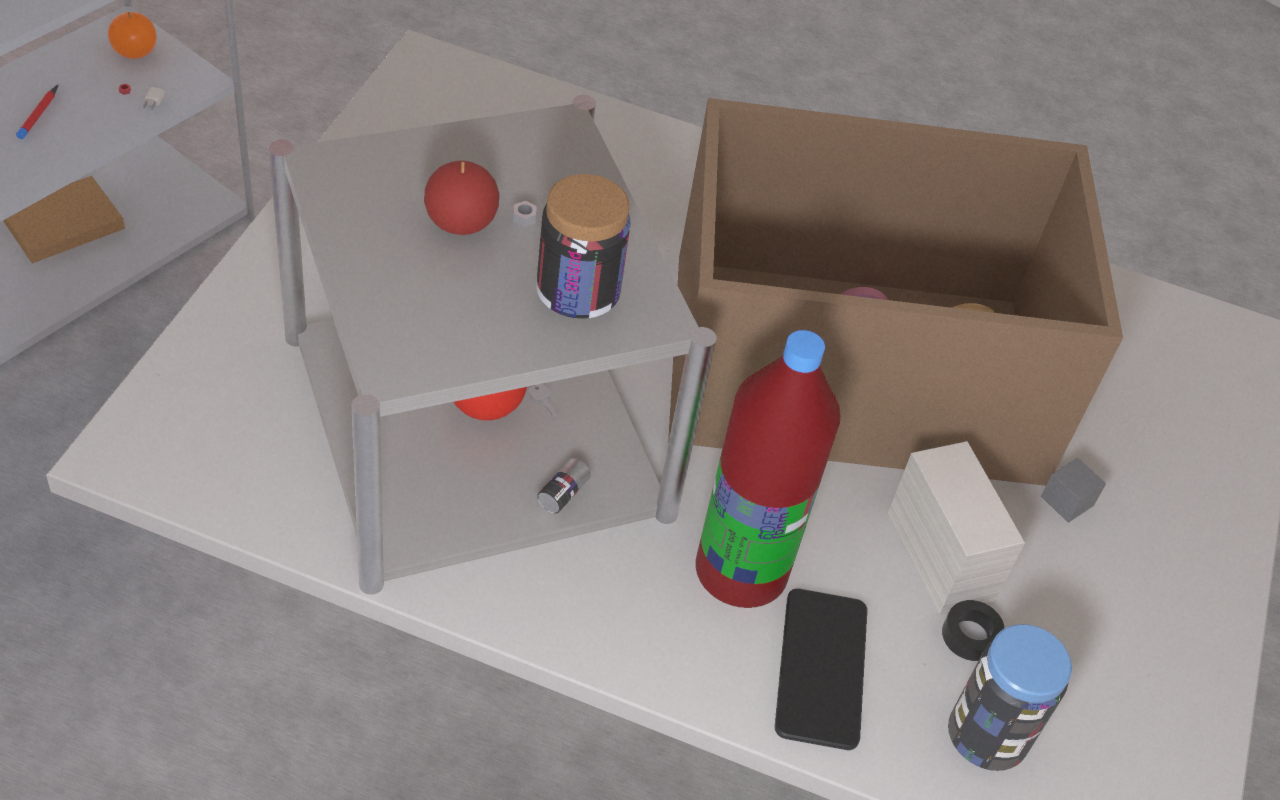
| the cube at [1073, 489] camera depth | 1.5 m. |
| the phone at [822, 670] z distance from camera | 1.4 m. |
